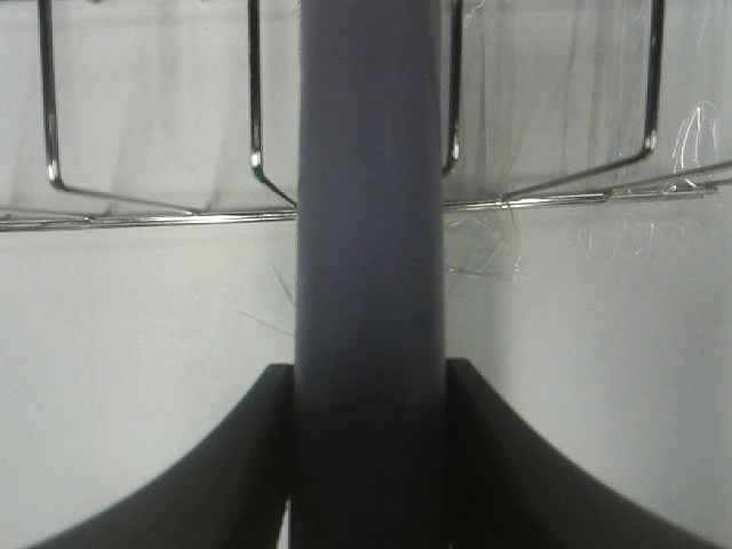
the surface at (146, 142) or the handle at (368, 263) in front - the handle at (368, 263)
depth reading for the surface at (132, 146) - 22 cm
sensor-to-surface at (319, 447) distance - 10 cm
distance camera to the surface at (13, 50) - 21 cm
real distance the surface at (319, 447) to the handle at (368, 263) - 3 cm
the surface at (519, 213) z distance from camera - 22 cm
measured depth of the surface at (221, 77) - 21 cm
